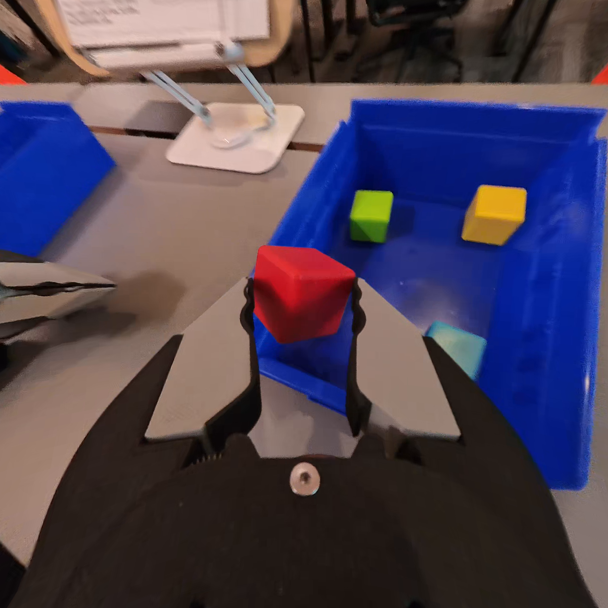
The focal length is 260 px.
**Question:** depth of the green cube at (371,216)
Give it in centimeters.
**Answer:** About 27.5 cm.

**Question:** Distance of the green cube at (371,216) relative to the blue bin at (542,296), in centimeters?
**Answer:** About 16.2 cm.

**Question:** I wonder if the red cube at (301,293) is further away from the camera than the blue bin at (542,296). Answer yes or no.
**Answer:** No.

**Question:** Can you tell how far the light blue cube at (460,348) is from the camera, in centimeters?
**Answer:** About 20.4 cm.

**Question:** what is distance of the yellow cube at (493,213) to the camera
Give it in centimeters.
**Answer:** About 24.9 cm.

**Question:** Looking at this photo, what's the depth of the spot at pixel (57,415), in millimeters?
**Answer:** About 298 mm.

